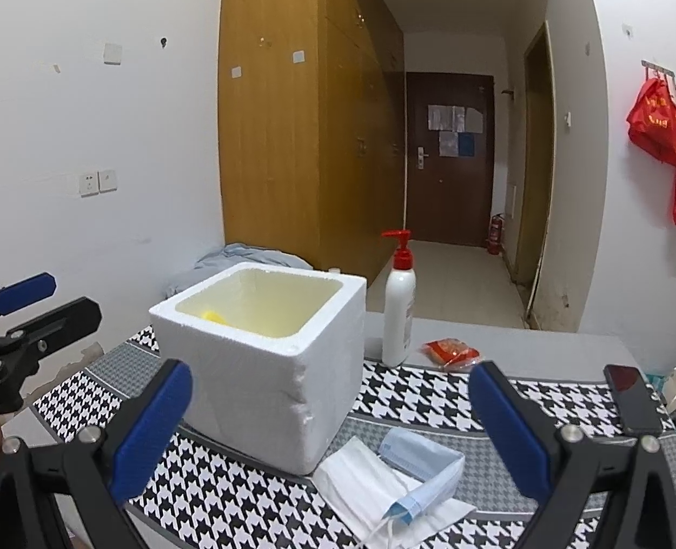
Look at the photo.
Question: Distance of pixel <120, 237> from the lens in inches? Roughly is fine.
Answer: 45

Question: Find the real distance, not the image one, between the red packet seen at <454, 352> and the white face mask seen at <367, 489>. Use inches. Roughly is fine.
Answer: 10

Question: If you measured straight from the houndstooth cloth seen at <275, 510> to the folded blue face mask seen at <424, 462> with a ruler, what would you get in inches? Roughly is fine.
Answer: 6

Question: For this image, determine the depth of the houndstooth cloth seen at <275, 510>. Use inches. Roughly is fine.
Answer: 10

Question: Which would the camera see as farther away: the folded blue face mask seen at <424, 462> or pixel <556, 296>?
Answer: pixel <556, 296>

